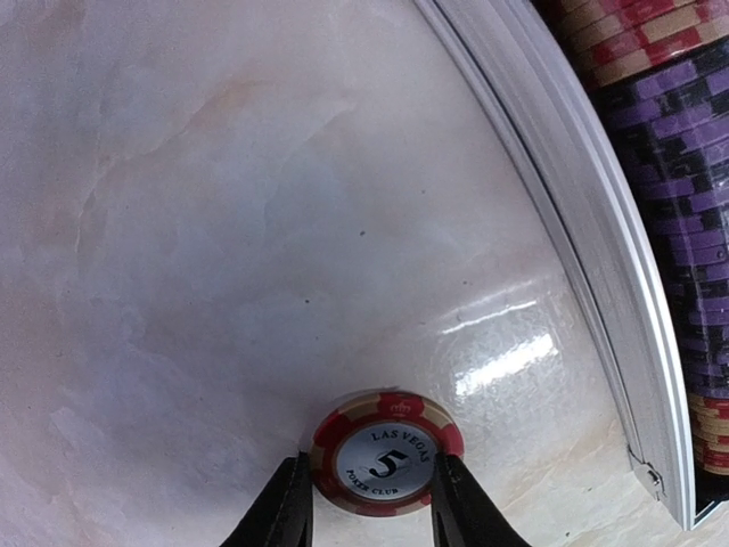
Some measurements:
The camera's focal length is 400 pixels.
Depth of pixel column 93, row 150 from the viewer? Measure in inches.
3.1
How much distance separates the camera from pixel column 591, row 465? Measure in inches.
4.1
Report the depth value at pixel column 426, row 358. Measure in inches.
3.6
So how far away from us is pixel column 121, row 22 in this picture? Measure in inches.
2.8
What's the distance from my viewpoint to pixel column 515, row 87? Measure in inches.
2.4
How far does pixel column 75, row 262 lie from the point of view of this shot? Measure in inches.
3.3
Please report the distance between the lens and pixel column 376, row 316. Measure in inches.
3.5
